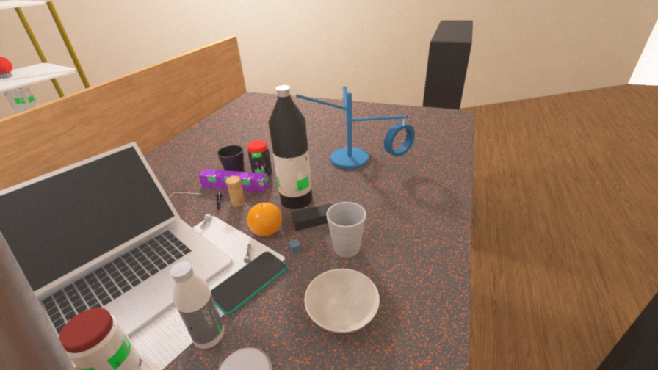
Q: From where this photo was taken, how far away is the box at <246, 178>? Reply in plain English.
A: In this image, the depth of the box at <246, 178> is roughly 94.5 cm.
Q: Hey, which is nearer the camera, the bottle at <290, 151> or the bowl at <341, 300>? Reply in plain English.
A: Between the bottle at <290, 151> and the bowl at <341, 300>, the lens is nearest to the bowl.
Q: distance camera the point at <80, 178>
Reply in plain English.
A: Looking through the camera, the point at <80, 178> is about 74.1 cm away.
